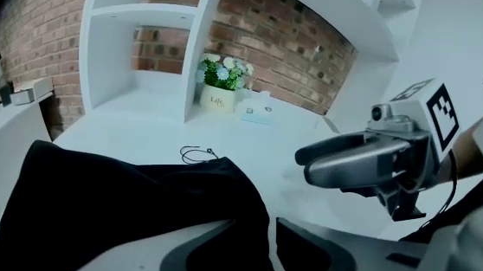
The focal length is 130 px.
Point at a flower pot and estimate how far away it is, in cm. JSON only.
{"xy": [215, 97], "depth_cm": 39.3}
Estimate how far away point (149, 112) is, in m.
0.28
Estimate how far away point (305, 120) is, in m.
0.67
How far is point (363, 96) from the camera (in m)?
0.51
